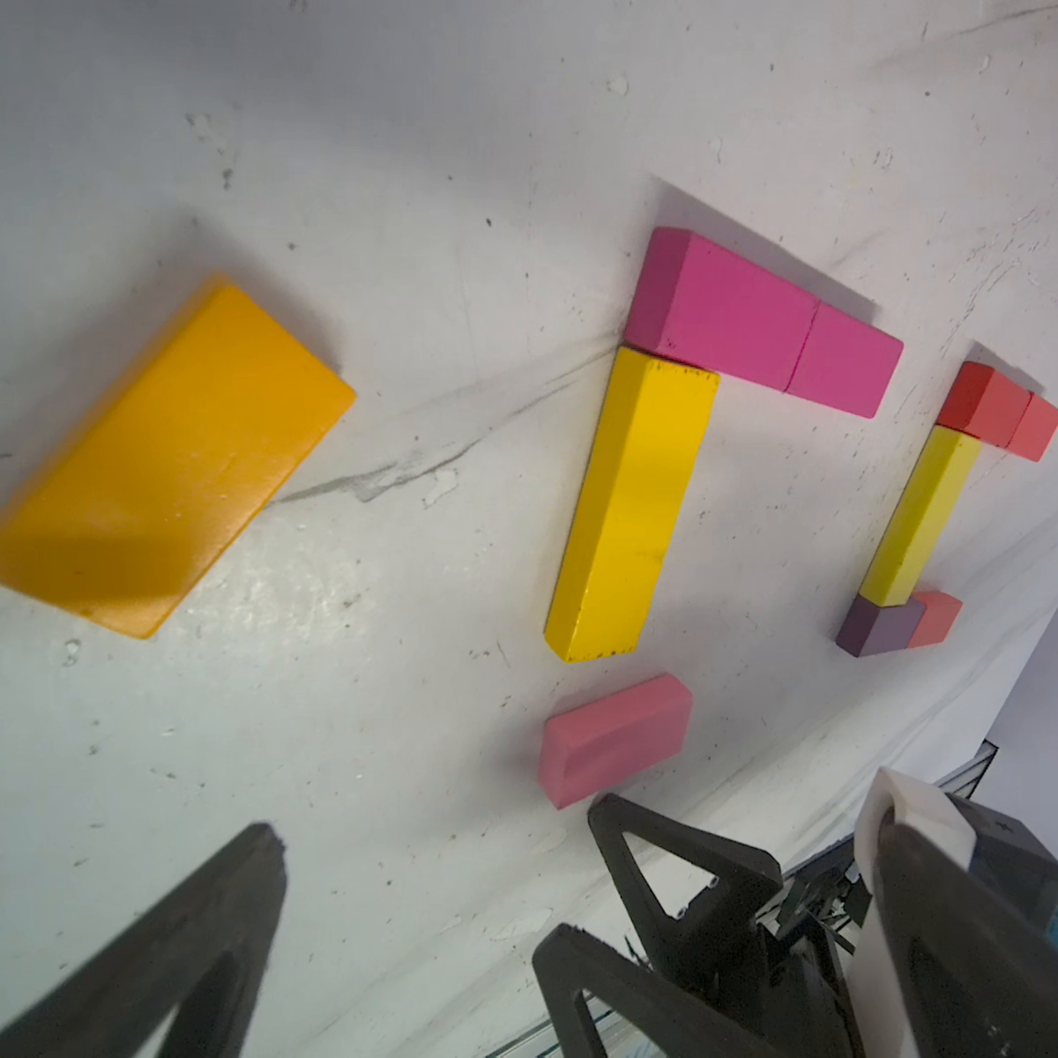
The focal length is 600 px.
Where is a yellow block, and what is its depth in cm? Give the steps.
Pixel: (184, 450)
Edges: (49, 602), (287, 334)
Apparent span = √((287 - 49)² + (602 - 334)²) = 358 px
True span ≈ 5.8 cm
Depth = focal length × true span / apparent span = 600 × 5.8 / 358 = 9.7 cm
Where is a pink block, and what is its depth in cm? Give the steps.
Pixel: (614, 736)
Edges: (538, 770), (692, 702)
Apparent span = √((692 - 538)² + (770 - 702)²) = 168 px
True span ≈ 6.5 cm
Depth = focal length × true span / apparent span = 600 × 6.5 / 168 = 23.2 cm
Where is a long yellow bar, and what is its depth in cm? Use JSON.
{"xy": [949, 453], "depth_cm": 28.3}
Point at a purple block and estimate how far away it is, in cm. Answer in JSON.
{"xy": [878, 629], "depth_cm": 31.4}
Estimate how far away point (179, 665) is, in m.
0.131
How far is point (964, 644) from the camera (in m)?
0.465
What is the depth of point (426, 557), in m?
0.155
